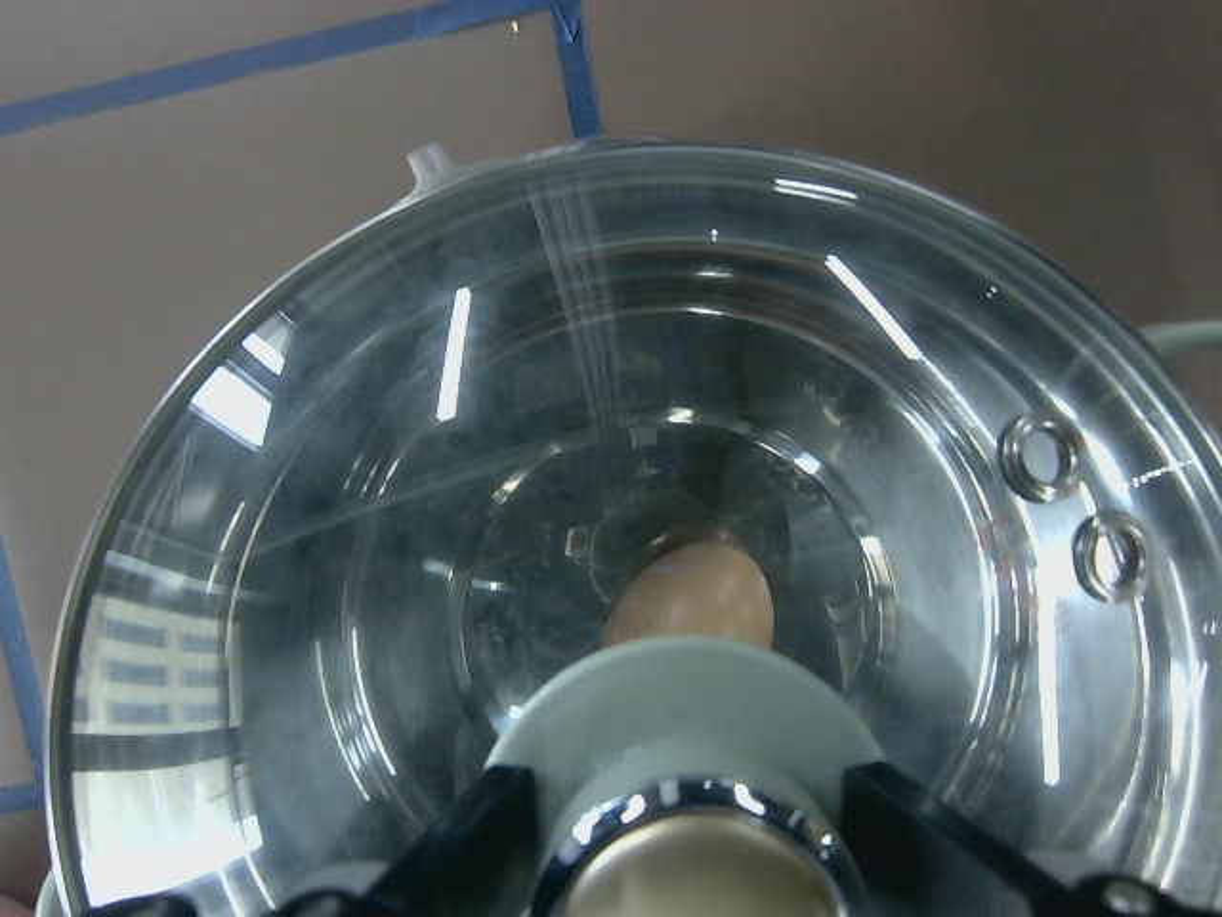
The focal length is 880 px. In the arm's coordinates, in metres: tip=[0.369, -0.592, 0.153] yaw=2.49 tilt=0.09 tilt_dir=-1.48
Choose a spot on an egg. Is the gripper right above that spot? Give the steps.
Egg: at (707, 587)
Going straight down, the gripper lands at: (682, 784)
Gap right in the image: about 0.007 m
Gap up in the image: about 0.022 m
Image right, in the arm's axes = (cos(yaw), sin(yaw)) = (cos(2.49), sin(2.49)) = (-0.795, 0.606)
Image up, in the arm's axes = (-sin(yaw), cos(yaw)) = (-0.606, -0.795)
Move = gap right * image right + gap up * image up = 0.007 * (-0.795, 0.606) + 0.022 * (-0.606, -0.795) = (-0.019, -0.013) m
Goal = tip + move = (0.369, -0.592) + (-0.019, -0.013) = (0.350, -0.605) m
Length of the move = sqrt((-0.019)^2 + (-0.013)^2) = 0.023 m
Lined up (within 0.02 m)? 0.023 >= 0.02, so no
